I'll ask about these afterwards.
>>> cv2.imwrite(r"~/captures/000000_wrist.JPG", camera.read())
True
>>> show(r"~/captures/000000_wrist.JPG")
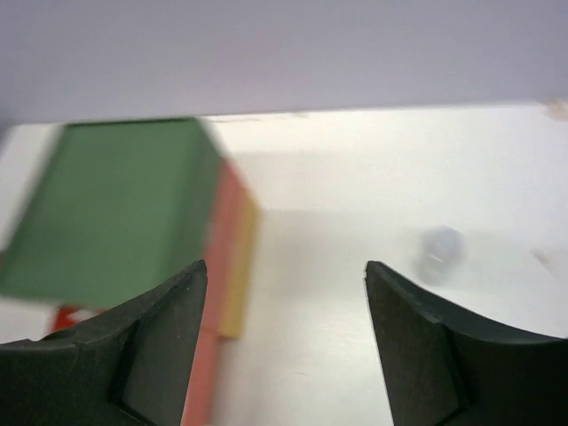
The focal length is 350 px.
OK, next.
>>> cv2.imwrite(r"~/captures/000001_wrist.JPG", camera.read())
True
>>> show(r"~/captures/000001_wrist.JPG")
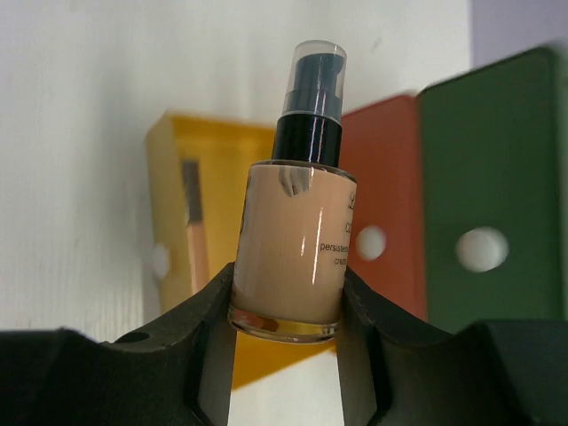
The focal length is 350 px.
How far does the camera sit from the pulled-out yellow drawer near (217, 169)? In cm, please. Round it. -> 28cm
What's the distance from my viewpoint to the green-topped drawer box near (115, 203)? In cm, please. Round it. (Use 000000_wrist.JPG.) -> 33cm
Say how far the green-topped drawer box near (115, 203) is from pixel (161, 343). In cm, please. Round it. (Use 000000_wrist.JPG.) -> 27cm
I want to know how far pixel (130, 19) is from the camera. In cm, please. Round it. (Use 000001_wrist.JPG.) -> 24cm
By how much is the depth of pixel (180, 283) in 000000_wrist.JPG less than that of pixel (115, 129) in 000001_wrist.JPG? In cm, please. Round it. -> 12cm
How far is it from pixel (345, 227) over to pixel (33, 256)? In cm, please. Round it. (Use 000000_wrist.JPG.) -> 37cm
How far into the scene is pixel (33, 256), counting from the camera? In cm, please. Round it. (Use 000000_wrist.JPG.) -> 32cm
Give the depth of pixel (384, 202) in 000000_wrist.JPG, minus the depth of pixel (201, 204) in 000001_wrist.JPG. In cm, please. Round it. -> 23cm
